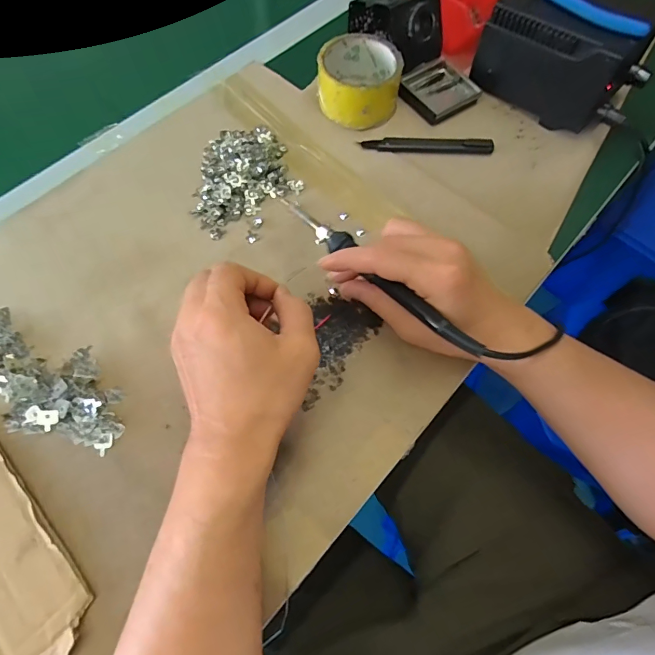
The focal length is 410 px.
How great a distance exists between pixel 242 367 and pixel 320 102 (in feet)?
1.123

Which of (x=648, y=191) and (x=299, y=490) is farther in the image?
(x=648, y=191)

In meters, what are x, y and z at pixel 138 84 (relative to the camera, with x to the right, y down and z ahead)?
(-0.511, -0.658, 1.115)

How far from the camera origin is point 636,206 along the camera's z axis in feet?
3.444

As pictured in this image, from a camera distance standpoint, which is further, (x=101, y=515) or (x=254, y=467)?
(x=101, y=515)

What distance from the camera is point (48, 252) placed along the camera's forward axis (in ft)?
1.215

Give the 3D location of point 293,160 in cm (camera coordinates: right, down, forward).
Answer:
(-3.5, -17.2, 42.2)

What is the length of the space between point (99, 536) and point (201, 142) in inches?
14.28

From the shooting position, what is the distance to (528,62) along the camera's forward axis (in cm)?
40.3

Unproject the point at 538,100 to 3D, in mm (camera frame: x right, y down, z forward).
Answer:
(219, -234, 426)

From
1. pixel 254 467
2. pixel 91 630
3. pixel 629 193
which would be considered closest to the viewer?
pixel 254 467

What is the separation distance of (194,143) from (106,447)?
0.302 m

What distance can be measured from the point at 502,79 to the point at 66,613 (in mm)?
593

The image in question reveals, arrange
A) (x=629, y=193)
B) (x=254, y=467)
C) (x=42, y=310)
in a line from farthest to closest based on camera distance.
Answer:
(x=629, y=193) > (x=42, y=310) > (x=254, y=467)

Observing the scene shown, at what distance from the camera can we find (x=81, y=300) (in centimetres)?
35.6

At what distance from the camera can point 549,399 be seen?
12.60 inches

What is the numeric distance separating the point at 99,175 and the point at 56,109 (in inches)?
35.66

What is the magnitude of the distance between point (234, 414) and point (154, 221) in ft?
0.784

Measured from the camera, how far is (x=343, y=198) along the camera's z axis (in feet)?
1.337

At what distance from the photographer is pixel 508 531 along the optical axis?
0.388 metres

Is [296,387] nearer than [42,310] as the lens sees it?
Yes

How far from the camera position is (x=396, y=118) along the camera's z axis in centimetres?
44.8

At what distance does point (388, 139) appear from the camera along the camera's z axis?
1.408 feet
